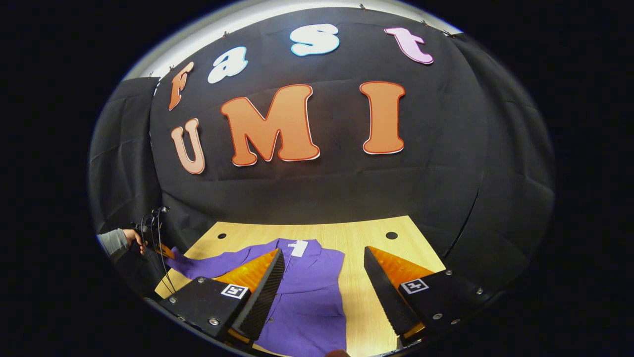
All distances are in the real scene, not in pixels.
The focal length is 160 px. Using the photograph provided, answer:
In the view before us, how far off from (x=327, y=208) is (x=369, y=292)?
1.462ft

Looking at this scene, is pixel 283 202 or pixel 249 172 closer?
pixel 249 172

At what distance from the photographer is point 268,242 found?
0.64 meters

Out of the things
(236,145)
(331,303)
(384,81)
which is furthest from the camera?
(236,145)

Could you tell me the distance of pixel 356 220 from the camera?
2.445ft

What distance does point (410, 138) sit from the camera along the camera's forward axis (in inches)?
19.85

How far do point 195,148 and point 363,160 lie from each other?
750mm

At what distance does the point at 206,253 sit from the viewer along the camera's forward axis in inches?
21.66

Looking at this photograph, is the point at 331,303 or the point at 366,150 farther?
the point at 366,150

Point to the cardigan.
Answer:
[307,292]

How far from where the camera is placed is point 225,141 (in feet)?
1.82

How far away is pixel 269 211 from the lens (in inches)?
29.13

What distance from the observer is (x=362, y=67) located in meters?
0.38

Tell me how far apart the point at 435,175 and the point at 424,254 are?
15.33 inches

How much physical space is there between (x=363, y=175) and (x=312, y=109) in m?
0.34

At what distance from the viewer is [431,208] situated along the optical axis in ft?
2.17

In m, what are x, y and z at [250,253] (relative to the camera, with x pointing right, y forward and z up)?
(-0.286, 0.568, -0.334)

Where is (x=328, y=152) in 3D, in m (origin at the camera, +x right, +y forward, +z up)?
(0.036, 0.562, 0.124)
